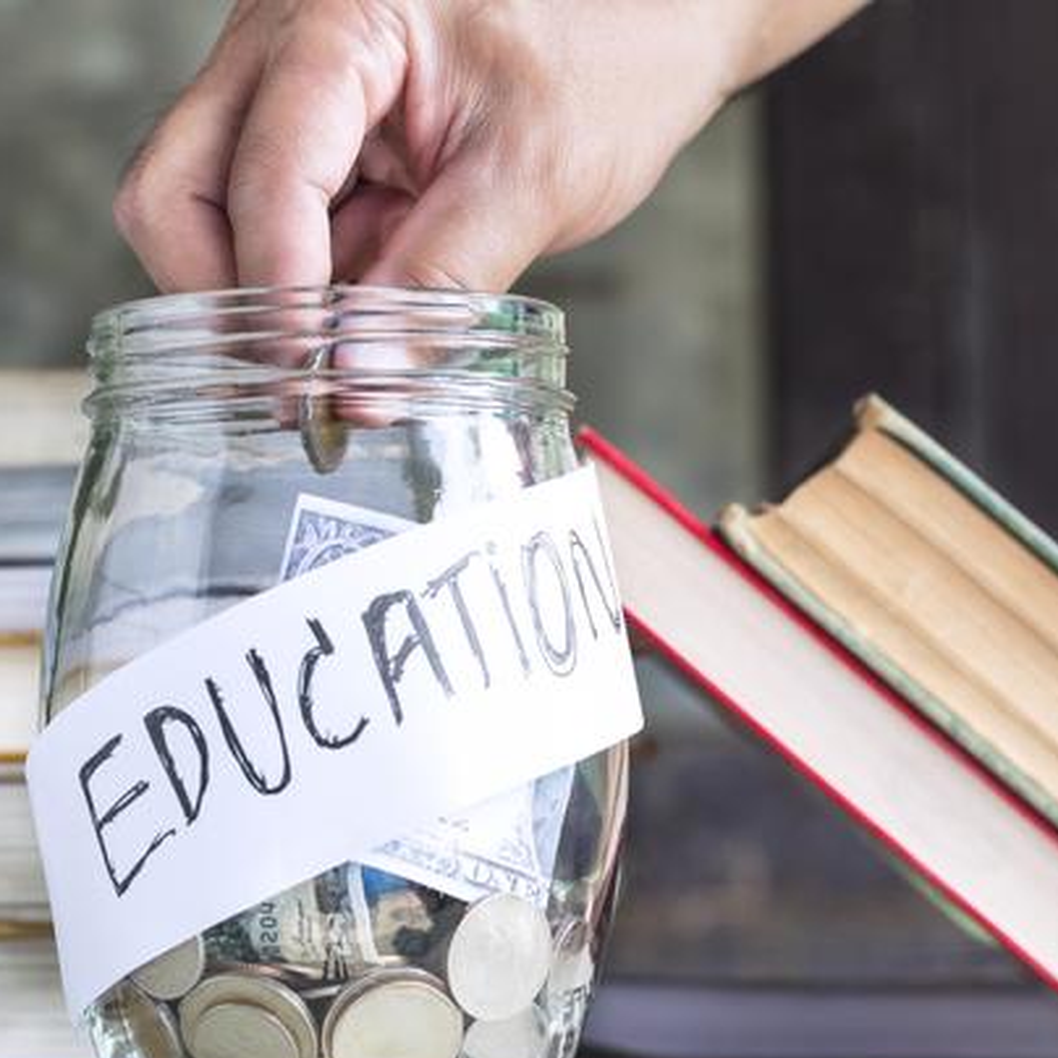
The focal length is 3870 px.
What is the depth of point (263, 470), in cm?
68.0
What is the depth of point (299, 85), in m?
0.73
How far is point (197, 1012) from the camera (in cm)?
66.1
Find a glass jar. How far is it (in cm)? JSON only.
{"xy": [218, 546], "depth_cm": 67.8}
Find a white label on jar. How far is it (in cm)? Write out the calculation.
Location: (331, 724)
Edges: (48, 875), (614, 572)
Size in pixels = sqrt((614 - 48)^2 + (875 - 572)^2) = 642 px
Actual size: about 11.0 cm
Depth = focal length * actual size / size in pixels = 3870 * 11.0 / 642 = 66.3 cm
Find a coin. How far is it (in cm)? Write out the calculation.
Location: (394, 1033)
Edges: (326, 1048), (462, 1014)
Size in pixels = sqrt((462 - 326)^2 + (1048 - 1014)^2) = 140 px
Actual size: about 2.4 cm
Depth = focal length * actual size / size in pixels = 3870 * 2.4 / 140 = 66.3 cm
